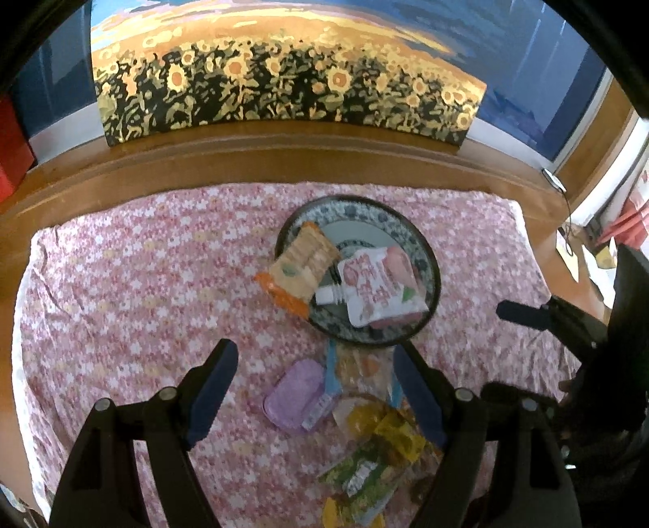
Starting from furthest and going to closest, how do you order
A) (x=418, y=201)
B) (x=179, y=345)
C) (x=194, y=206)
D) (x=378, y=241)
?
(x=418, y=201) > (x=378, y=241) > (x=194, y=206) > (x=179, y=345)

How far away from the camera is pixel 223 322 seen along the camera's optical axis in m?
0.203

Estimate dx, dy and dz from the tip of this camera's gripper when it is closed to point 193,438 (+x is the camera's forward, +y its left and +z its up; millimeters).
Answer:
(-72, 38, -16)

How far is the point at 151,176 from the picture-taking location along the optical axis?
21.1 centimetres

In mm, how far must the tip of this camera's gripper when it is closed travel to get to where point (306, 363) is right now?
63

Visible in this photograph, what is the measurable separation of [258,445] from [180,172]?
0.270 meters

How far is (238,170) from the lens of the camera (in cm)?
24.1

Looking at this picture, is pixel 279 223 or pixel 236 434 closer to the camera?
pixel 236 434

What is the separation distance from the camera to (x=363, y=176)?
28.3 cm

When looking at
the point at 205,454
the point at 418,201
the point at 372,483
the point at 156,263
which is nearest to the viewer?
the point at 372,483

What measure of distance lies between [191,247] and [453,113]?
0.379m

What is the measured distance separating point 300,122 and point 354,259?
0.556 feet

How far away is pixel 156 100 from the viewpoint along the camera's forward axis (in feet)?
0.571

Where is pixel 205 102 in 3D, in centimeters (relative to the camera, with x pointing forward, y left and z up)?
(19.8, 11.6, 18.5)

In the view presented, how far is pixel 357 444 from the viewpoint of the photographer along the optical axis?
167mm

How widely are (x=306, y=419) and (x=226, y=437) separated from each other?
0.217 feet

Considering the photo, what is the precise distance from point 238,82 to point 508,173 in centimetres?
45.3

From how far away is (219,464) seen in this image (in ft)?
0.466

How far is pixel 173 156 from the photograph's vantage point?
8.03 inches

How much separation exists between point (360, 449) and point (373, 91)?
0.356 m

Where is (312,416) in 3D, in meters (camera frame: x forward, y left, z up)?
(0.164, 0.001, -0.104)

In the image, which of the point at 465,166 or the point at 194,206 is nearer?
the point at 194,206

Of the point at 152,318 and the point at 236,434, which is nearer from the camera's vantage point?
the point at 236,434

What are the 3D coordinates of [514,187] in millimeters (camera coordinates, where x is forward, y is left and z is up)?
(332, -383, 170)

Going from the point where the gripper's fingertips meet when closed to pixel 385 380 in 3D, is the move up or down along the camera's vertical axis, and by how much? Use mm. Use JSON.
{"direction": "down", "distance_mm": 51}

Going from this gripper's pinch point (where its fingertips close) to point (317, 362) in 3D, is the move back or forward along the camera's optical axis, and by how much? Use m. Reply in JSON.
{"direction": "forward", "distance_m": 0.055}

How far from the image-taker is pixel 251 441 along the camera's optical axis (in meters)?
0.158
